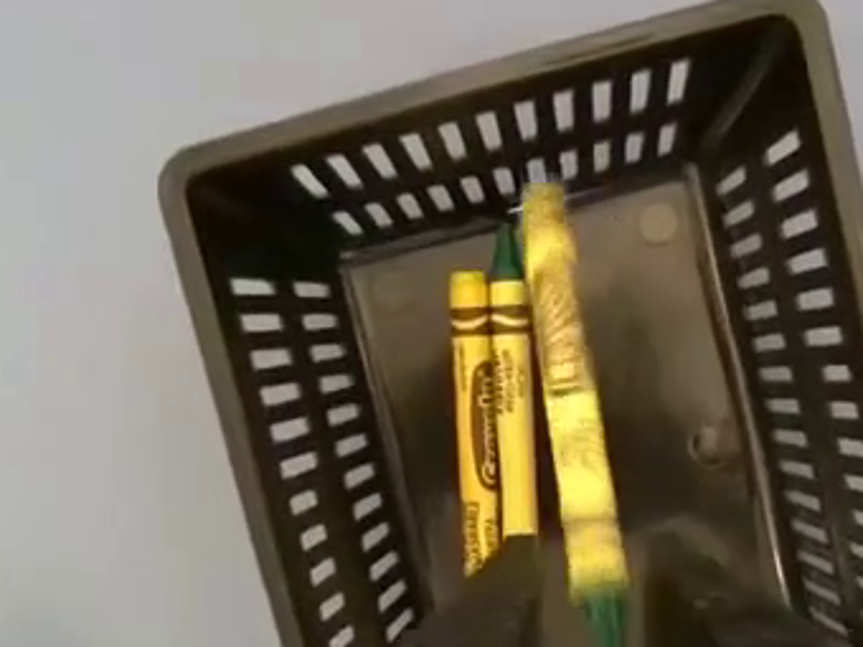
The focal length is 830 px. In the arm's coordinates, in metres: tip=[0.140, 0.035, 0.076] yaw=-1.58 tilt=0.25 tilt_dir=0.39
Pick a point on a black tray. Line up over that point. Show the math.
Black tray: pixel (257, 437)
Where the gripper would land: (603, 468)
Gap right in the picture: about -0.060 m
Gap up in the picture: about 0.012 m
Picture right, in the arm's axes = (cos(yaw), sin(yaw)) = (cos(-1.58), sin(-1.58)) = (-0.009, -1.000)
Picture up, in the arm's axes = (-sin(yaw), cos(yaw)) = (1.000, -0.009)
Move = gap right * picture right + gap up * picture up = -0.060 * (-0.009, -1.000) + 0.012 * (1.000, -0.009) = (0.013, 0.060) m
Target = tip + move = (0.140, 0.035) + (0.013, 0.060) = (0.153, 0.095) m
Distance to move = sqrt(0.013^2 + 0.060^2) = 0.061 m
Lined up before the move (within 0.02 m)? 0.061 >= 0.02, so no
